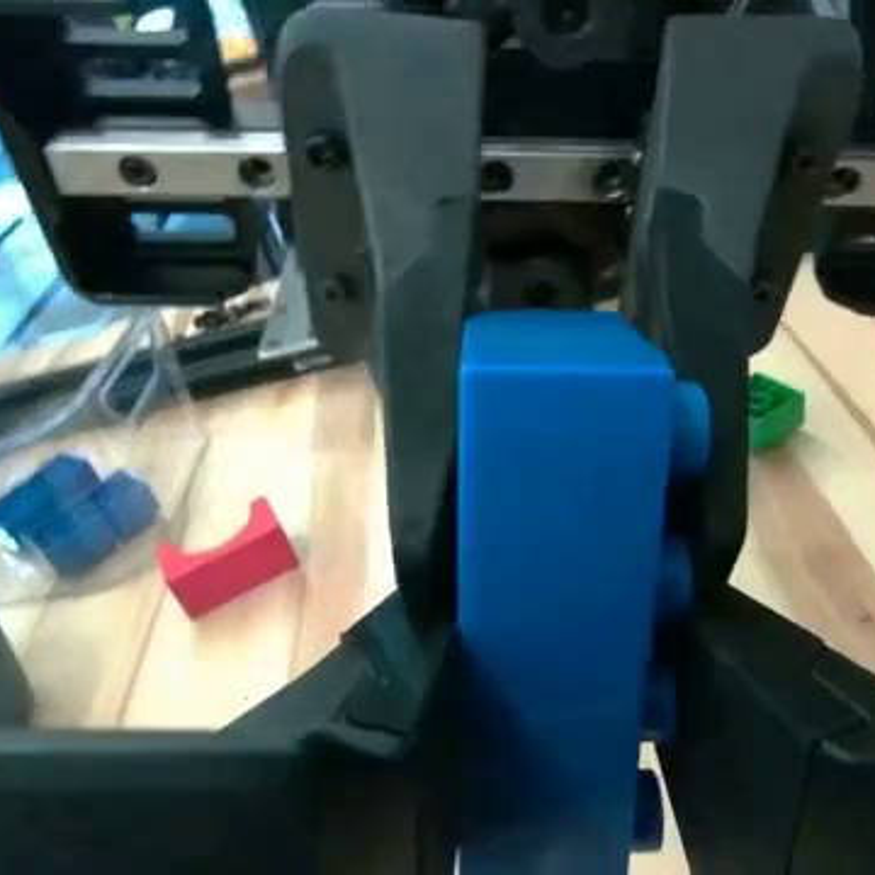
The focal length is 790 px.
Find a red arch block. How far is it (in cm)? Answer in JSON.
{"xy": [215, 574], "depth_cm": 39.1}
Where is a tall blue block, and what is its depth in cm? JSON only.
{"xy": [569, 416], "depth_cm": 7.1}
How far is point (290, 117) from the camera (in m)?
0.119
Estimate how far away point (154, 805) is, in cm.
3.6
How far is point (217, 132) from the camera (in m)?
0.137
